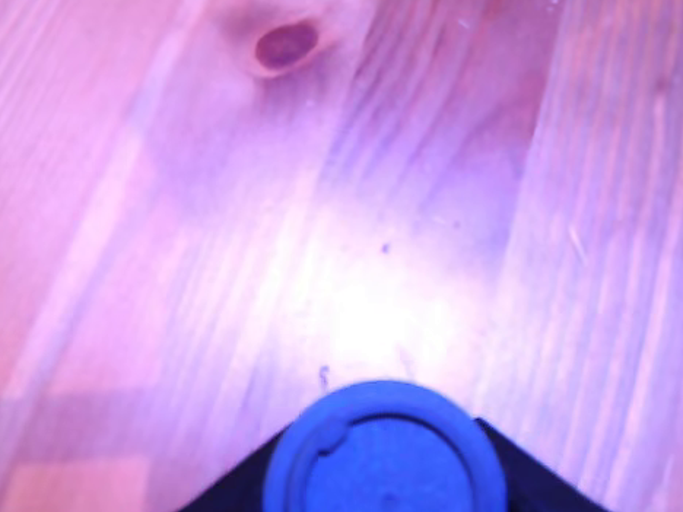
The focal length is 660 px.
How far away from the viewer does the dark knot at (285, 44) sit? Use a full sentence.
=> Relative to the camera, the dark knot at (285, 44) sits at a depth of 166 mm.
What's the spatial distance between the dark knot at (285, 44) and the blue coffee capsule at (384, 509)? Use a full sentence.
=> The segment joining the dark knot at (285, 44) and the blue coffee capsule at (384, 509) has a length of 119 mm.
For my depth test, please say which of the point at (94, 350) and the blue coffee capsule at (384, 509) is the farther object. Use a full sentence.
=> Of the point at (94, 350) and the blue coffee capsule at (384, 509), the more distant from the viewpoint is the point at (94, 350).
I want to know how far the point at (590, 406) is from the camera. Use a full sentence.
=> Seen from the camera, the point at (590, 406) lies at a depth of 139 mm.
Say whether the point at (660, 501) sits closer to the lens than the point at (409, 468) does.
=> Nope
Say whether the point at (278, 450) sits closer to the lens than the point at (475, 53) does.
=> Yep
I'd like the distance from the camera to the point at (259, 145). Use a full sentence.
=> From where the picture was taken, the point at (259, 145) is about 156 mm away.
